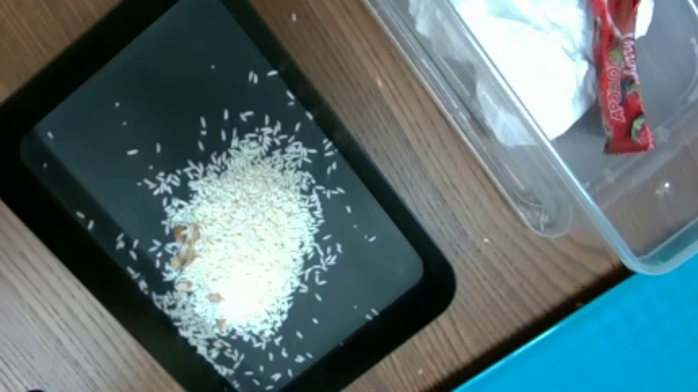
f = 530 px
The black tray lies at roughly 13 inches from the camera.
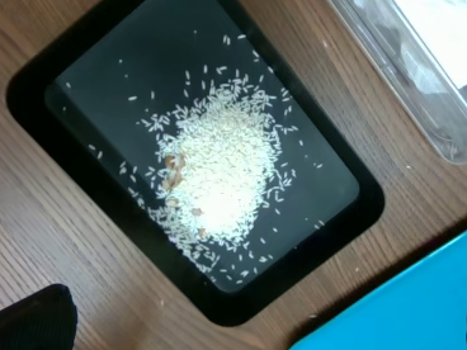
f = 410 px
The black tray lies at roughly 13 inches from the camera.
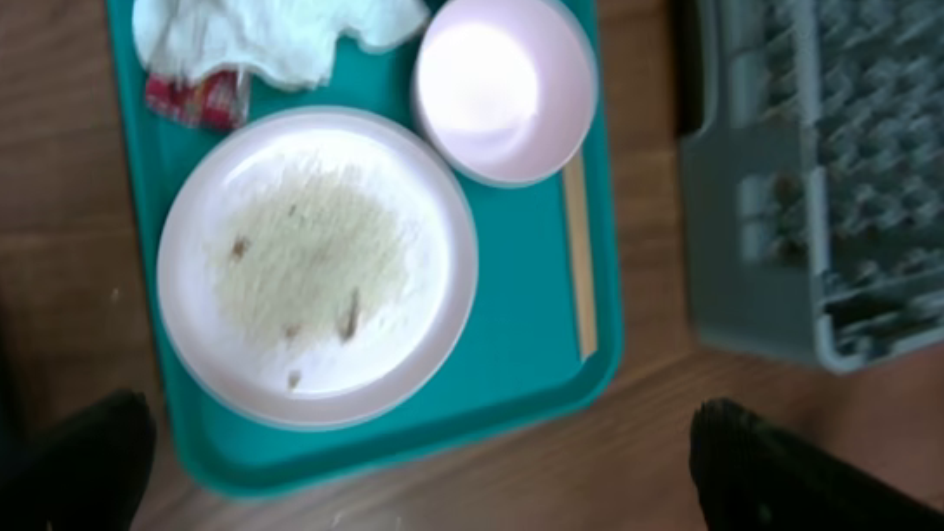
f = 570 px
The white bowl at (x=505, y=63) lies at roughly 15 inches from the camera.
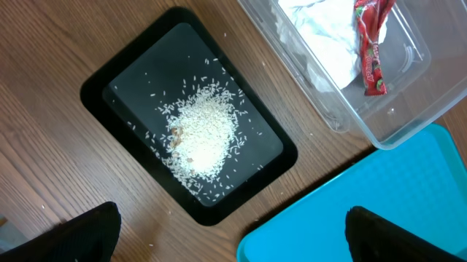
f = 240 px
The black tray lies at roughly 13 inches from the camera.
